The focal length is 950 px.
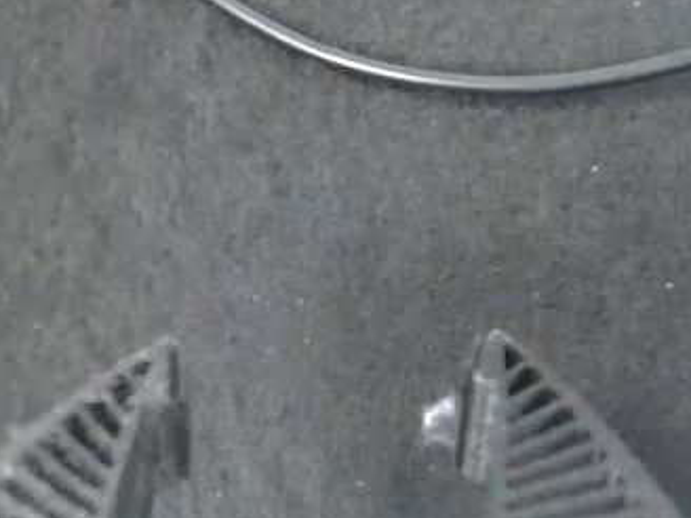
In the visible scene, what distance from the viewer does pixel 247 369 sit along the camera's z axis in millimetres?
155

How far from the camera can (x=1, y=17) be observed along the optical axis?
6.65 inches

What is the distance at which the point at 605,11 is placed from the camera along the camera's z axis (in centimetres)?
15.8

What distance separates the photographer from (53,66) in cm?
16.7

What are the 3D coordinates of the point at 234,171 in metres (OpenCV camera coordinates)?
(-0.019, -0.015, 0.160)

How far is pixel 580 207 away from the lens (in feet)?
0.504

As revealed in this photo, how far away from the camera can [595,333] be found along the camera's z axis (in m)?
0.151

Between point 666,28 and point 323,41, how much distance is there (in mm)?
55

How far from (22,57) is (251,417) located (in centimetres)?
7.6

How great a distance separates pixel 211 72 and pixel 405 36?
0.034 metres

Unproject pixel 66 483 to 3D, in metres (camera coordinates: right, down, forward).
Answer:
(-0.029, 0.024, 0.099)

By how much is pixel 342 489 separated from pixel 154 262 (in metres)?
0.048

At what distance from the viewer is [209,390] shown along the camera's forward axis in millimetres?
156

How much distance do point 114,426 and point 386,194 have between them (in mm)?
65

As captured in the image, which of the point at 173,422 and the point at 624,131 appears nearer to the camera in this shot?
the point at 173,422

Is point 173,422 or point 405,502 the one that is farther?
point 405,502

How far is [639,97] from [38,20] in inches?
4.08

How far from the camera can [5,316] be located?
0.161 m

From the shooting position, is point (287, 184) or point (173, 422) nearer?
point (173, 422)

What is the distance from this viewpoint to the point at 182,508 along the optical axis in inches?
6.04

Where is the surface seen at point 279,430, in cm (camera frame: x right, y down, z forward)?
(-1.1, 2.8, 15.4)
